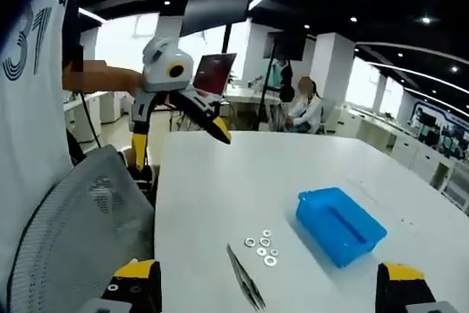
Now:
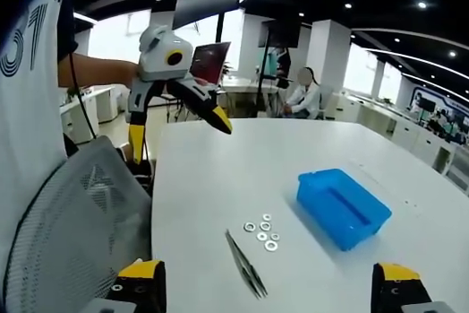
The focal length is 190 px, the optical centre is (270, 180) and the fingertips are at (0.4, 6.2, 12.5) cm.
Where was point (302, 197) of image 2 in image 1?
[302, 215]
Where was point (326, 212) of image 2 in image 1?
[324, 230]
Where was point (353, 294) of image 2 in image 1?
[347, 309]
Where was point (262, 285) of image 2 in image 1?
[261, 299]
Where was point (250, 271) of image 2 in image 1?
[250, 285]
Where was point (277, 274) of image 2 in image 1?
[276, 289]
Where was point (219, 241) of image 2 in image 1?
[220, 255]
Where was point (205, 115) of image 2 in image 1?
[206, 126]
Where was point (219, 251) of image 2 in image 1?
[220, 265]
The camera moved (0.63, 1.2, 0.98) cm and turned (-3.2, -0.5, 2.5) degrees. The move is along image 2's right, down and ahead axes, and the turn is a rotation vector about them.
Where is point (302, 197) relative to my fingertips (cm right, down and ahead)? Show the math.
Same point in image 1: (302, 215)
Lens distortion: small
Corrected for the turn = (302, 215) rotated by (3.2, 0.5, -2.5) degrees = (305, 203)
Shift in y = 203 - 197 = 6 px, too small to triangulate
Depth ≈ 36.8 cm
Right of the camera ≈ 6.3 cm
Down from the camera ≈ 3.5 cm
From the fingertips = (right, down, depth) - fingertips = (6.3, 3.5, 36.8) - (0.4, 6.2, 12.5) = (5.9, -2.7, 24.3) cm
Between the fingers? no
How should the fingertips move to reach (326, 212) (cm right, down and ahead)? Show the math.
Same point in image 1: (324, 230)
Lens distortion: small
Corrected for the turn = (324, 230) rotated by (3.2, 0.5, -2.5) degrees = (327, 217)
Shift in y = 217 - 212 = 5 px, too small to triangulate
Depth ≈ 31.2 cm
Right of the camera ≈ 9.5 cm
Down from the camera ≈ 5.5 cm
From the fingertips = (right, down, depth) - fingertips = (9.5, 5.5, 31.2) - (0.4, 6.2, 12.5) = (9.1, -0.7, 18.7) cm
Between the fingers? no
